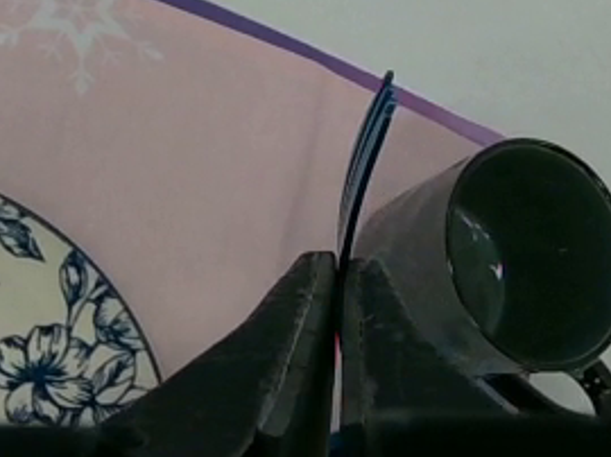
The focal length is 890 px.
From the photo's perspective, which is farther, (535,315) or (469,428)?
(535,315)

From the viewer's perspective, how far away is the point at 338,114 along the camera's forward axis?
403 millimetres

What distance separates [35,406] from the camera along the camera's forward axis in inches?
12.76

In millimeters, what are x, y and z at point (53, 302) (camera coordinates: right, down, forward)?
(-90, 26, 328)

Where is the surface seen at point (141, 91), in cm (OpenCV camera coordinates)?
(-6.7, -5.6, 36.6)

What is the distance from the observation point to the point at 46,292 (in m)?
0.33

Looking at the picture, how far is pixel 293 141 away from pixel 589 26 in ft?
0.67

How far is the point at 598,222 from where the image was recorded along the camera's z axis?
358 millimetres

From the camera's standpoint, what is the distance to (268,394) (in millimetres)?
88

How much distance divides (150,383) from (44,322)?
44 millimetres

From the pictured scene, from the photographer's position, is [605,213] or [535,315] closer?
[605,213]

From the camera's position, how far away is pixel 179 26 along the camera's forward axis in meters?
0.38

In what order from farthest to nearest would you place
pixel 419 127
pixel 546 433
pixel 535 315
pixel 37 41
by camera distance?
pixel 419 127 → pixel 535 315 → pixel 37 41 → pixel 546 433

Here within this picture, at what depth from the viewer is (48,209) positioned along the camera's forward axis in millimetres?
341

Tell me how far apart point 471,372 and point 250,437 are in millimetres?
285

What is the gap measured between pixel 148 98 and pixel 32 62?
4.6cm

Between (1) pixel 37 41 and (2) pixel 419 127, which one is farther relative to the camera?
(2) pixel 419 127

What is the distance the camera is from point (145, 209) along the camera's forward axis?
0.36 m

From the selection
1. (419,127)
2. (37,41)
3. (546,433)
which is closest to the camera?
(546,433)

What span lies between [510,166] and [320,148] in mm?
88

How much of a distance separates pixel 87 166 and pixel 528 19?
0.25m

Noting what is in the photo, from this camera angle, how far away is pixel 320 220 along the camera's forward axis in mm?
387

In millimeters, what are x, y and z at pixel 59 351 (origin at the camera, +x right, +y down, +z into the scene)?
(-88, 44, 329)
